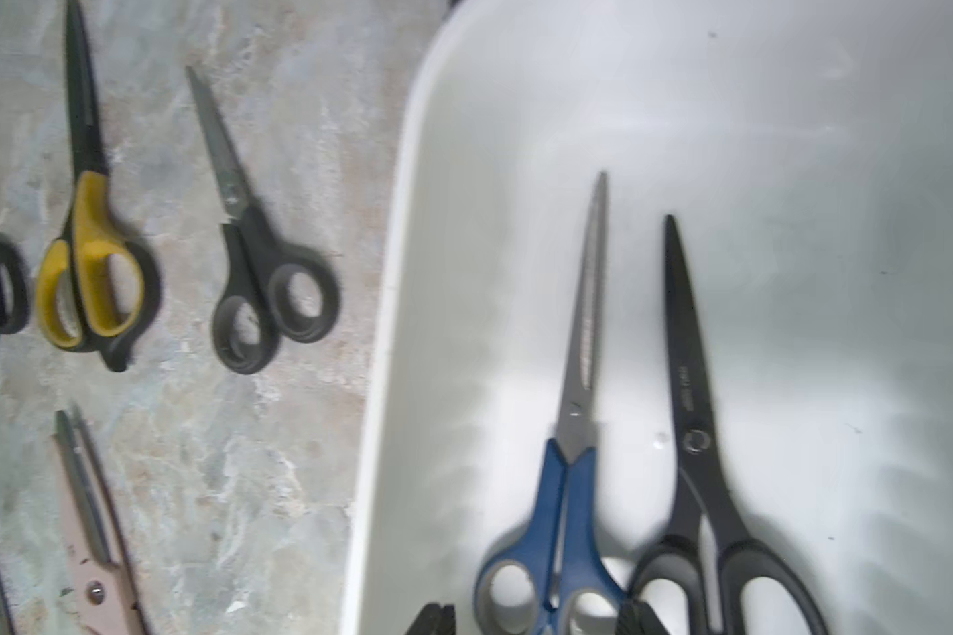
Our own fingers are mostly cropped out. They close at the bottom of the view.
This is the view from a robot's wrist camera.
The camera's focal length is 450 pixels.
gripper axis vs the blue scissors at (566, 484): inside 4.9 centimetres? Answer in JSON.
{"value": true}

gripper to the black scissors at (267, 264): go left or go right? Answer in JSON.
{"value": "left"}

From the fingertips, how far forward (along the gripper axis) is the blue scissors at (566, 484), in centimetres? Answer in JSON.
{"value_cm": 7.1}

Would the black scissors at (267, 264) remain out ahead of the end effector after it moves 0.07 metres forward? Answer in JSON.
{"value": true}

